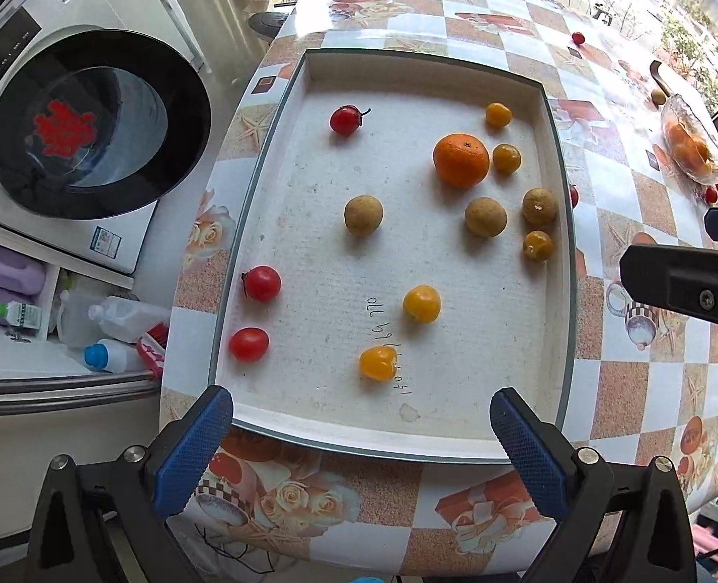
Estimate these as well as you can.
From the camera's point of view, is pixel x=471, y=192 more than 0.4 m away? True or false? False.
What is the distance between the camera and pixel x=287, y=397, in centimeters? 18.7 cm.
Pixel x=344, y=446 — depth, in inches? 6.0 in.
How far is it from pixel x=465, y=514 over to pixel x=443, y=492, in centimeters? 2.6 cm.
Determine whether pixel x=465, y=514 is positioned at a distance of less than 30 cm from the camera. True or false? True.
